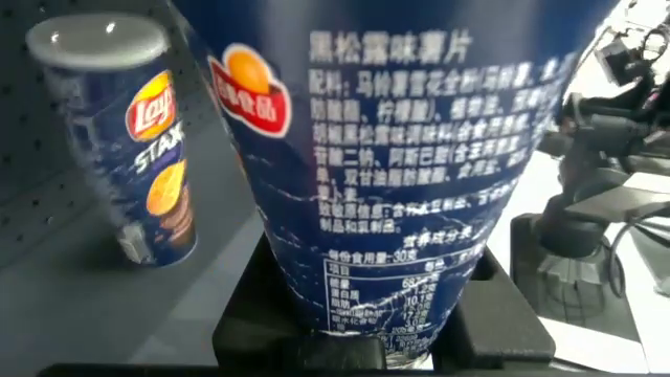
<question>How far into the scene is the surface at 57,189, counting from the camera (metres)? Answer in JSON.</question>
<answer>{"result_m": 0.308}</answer>
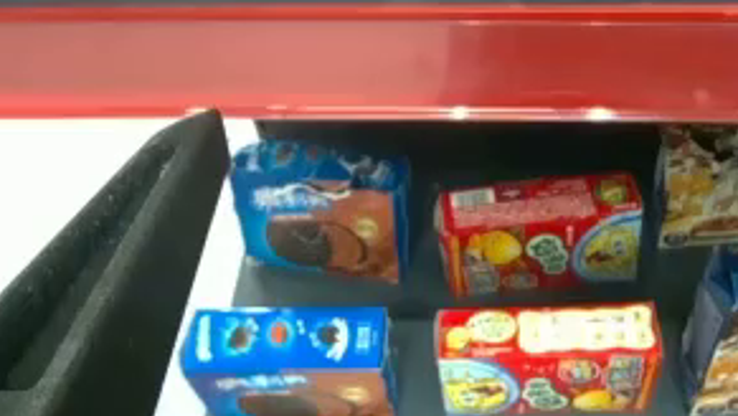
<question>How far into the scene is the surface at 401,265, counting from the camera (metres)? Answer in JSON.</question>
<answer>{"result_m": 0.610}</answer>
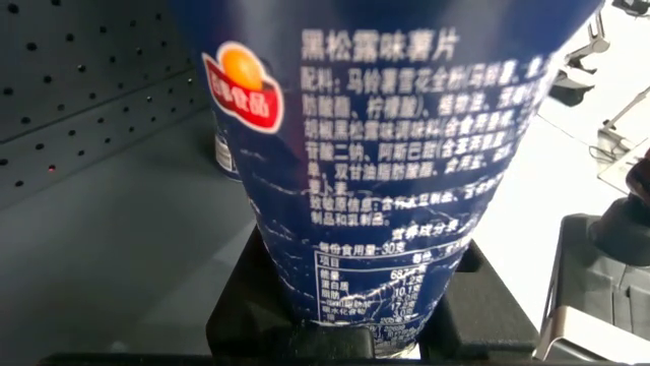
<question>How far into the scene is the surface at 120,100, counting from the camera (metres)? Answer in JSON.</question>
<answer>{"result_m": 0.292}</answer>
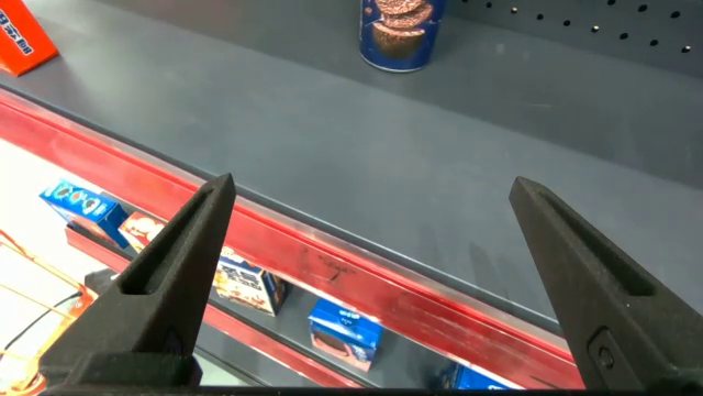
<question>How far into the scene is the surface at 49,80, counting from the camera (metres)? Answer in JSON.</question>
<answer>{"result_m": 0.309}</answer>
